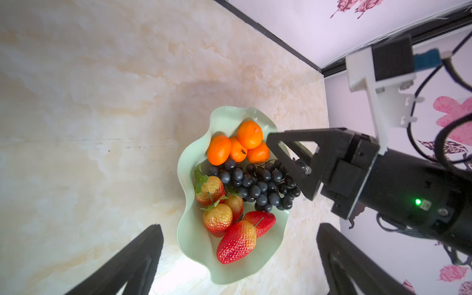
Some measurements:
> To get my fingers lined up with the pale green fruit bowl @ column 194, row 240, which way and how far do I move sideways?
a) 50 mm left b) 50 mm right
a
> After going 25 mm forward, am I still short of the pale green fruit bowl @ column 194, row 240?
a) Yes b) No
a
